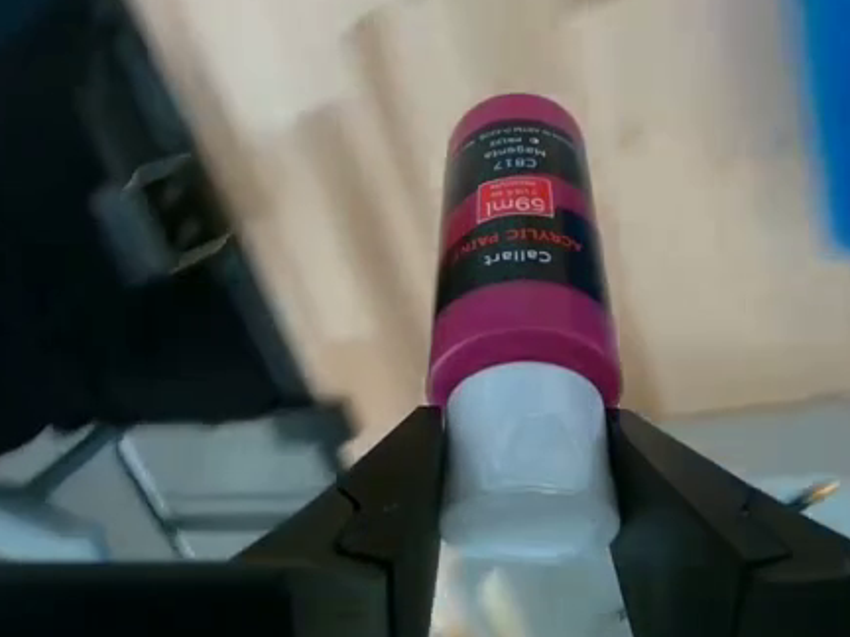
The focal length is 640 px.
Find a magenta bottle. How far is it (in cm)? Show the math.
Location: (526, 360)
Edges: (433, 327), (612, 327)
Span in the image = 612 - 433 = 179 px
True span ≈ 3.0 cm
Distance from the camera = focal length × true span / span in the image = 640 × 3.0 / 179 = 10.7 cm
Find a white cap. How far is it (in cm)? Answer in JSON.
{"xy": [530, 492], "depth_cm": 8.7}
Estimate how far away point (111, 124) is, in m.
0.291
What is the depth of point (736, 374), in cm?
27.6
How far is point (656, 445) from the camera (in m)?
0.089
